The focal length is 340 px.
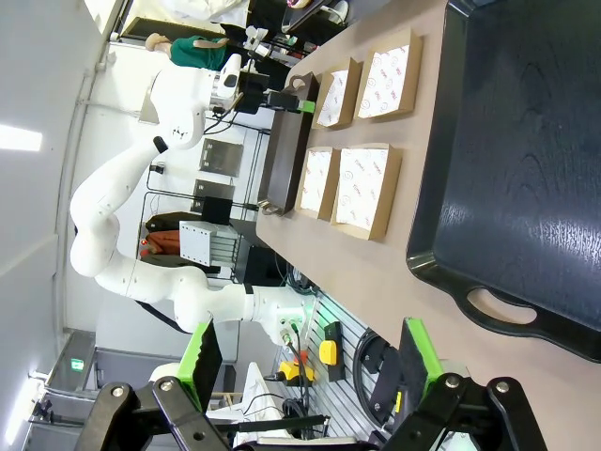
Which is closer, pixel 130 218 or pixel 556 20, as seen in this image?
pixel 556 20

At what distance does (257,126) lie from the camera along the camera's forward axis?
4320mm

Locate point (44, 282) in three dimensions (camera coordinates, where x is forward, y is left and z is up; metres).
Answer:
(3.007, 2.853, -0.532)

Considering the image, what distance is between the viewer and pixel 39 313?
287.0cm

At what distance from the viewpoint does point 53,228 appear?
317.5 cm

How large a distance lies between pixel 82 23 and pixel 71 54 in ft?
1.128

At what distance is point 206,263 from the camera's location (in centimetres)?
203.4

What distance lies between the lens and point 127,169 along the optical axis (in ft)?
2.135

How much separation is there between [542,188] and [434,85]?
23.6cm

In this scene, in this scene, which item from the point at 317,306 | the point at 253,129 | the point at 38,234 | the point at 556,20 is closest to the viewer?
the point at 556,20

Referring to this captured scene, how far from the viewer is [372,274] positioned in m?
0.513

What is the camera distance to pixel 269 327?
3.314ft

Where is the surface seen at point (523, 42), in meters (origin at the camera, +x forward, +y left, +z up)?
(0.278, -0.247, 0.213)

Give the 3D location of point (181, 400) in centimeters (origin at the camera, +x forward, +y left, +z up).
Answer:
(8.6, 3.5, -4.8)

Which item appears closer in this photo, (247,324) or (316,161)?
(316,161)

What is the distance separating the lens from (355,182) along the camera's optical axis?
56.6 centimetres

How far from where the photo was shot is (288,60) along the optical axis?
300.9 cm

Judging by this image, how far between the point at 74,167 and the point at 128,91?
115.2cm

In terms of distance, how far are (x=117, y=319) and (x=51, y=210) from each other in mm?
1645

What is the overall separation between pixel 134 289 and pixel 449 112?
2.631ft

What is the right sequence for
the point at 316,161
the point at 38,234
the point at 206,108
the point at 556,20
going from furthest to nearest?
1. the point at 38,234
2. the point at 316,161
3. the point at 206,108
4. the point at 556,20

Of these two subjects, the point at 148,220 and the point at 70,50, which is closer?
the point at 70,50

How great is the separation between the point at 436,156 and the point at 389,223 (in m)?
0.136
